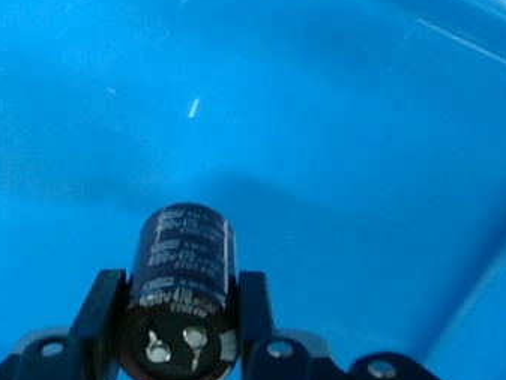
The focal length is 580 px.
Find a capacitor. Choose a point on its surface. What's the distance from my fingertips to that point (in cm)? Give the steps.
Where the fingertips would meet: pixel (179, 325), depth ≈ 16.4 cm
Capacitor: pixel (179, 298), depth ≈ 13.3 cm
Forward = object depth - fingertip depth = 13.3 - 16.4 = -3.1 cm
Right of the fingertips ≈ 0.2 cm
Down from the fingertips ≈ -1.8 cm
Distance = √(forward² + right² + down²) = √((-3.1)² + 0.2² + (-1.8)²) = 3.6 cm
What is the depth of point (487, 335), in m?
0.217
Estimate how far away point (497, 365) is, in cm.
21.2
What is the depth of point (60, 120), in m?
0.211
